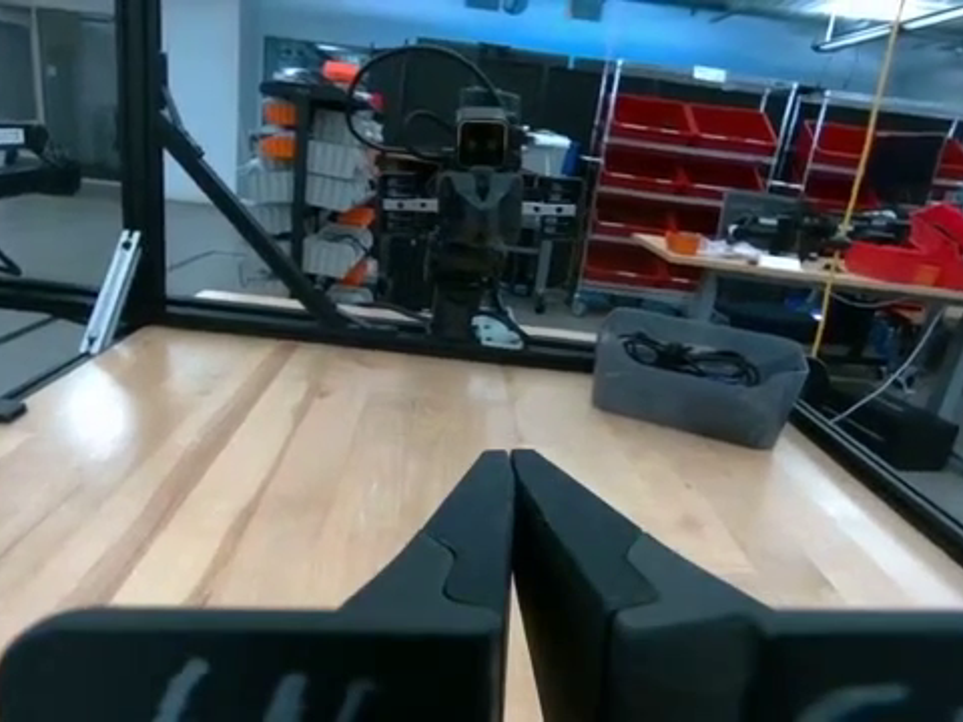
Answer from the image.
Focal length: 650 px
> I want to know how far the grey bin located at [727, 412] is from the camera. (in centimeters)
around 58.8 cm
